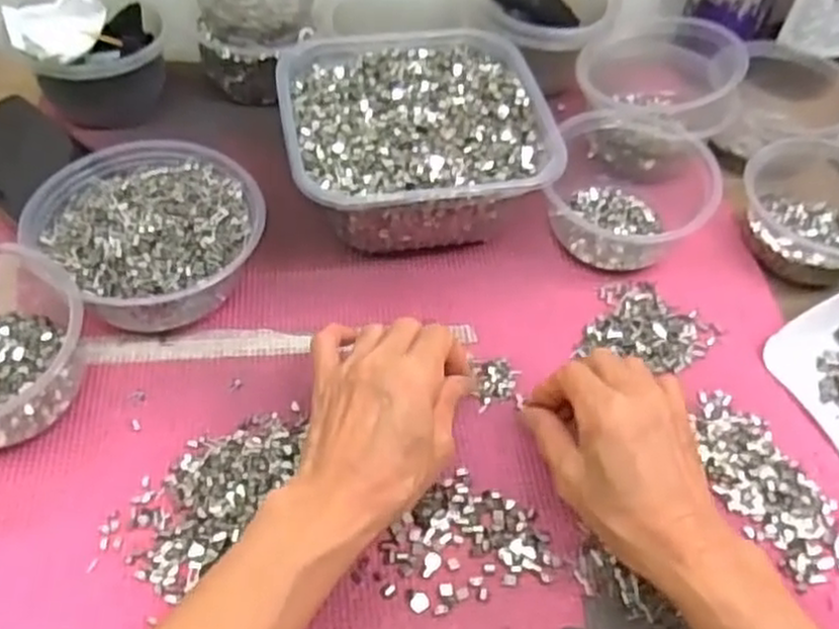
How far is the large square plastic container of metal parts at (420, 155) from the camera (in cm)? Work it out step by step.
Edges: (284, 144), (564, 144)
Real size ≈ 19.7 cm
Size in the image = 564 - 284 = 280 px
Focal length ≈ 780 px
Distance = focal length × real size / size in the image = 780 × 19.7 / 280 = 54.9 cm
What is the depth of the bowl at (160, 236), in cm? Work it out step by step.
Edges: (16, 231), (264, 229)
Real size ≈ 15.6 cm
Size in the image = √((264 - 16)² + (231 - 229)²) = 248 px
Distance = focal length × real size / size in the image = 780 × 15.6 / 248 = 49.1 cm
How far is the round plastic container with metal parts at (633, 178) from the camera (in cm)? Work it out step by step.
Edges: (544, 190), (722, 190)
Real size ≈ 12.4 cm
Size in the image = 722 - 544 = 178 px
Distance = focal length × real size / size in the image = 780 × 12.4 / 178 = 54.3 cm
